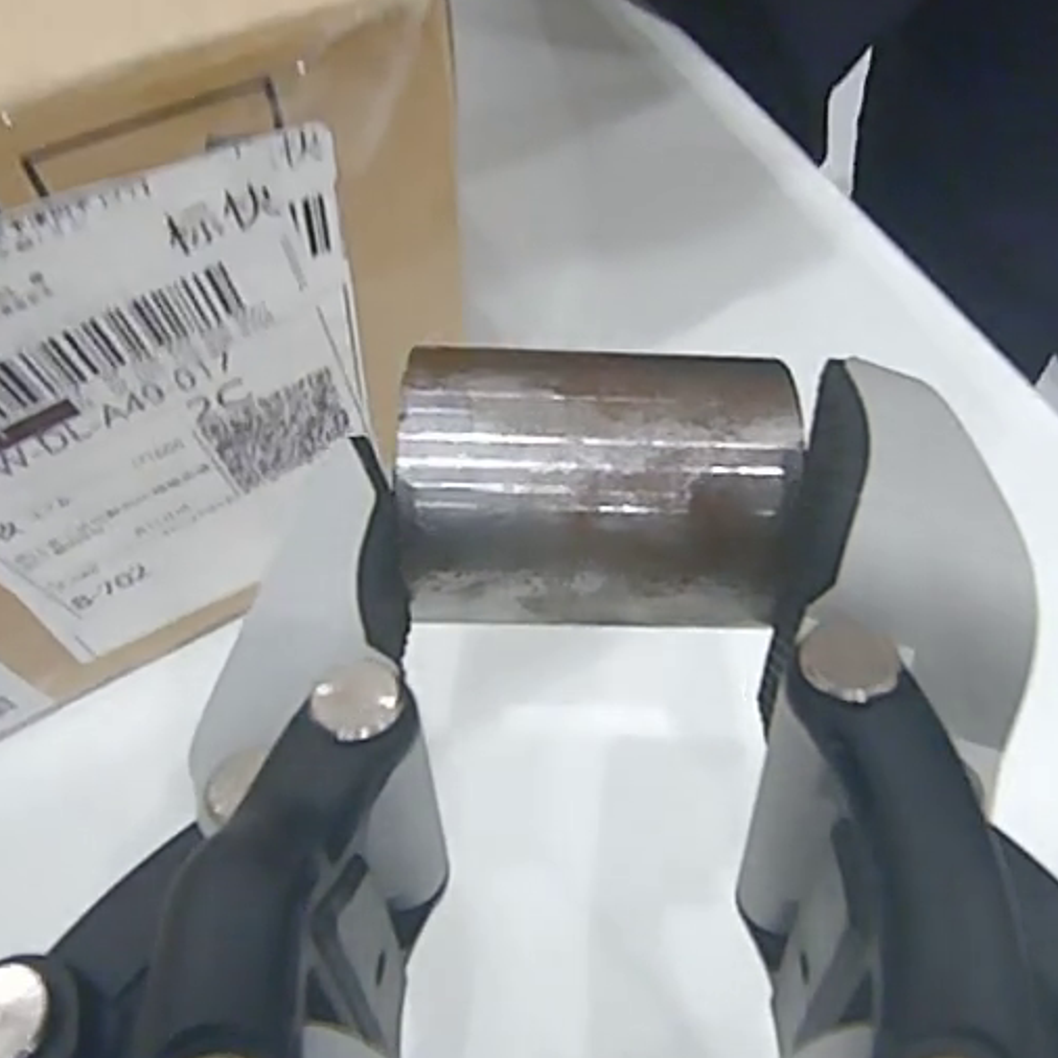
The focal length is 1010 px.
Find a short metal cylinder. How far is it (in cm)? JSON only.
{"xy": [565, 488], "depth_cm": 11.4}
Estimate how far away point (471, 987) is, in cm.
21.1
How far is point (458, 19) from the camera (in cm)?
36.0
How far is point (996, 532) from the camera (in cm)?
9.6
